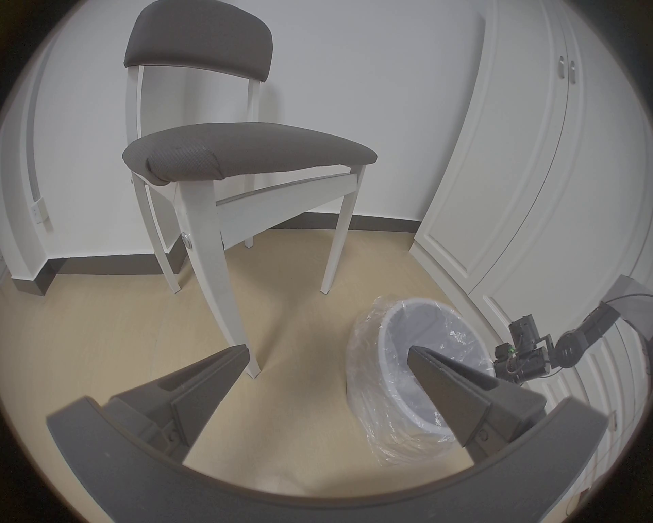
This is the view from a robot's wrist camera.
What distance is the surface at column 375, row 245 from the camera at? ~90.4 centimeters
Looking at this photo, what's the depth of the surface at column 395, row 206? ~95.1 centimeters
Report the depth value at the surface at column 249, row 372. ~32.1 centimeters
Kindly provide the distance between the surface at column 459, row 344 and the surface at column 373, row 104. ~86.6 centimeters
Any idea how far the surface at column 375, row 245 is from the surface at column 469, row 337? ~68.5 centimeters
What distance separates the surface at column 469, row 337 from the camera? ~26.1 centimeters
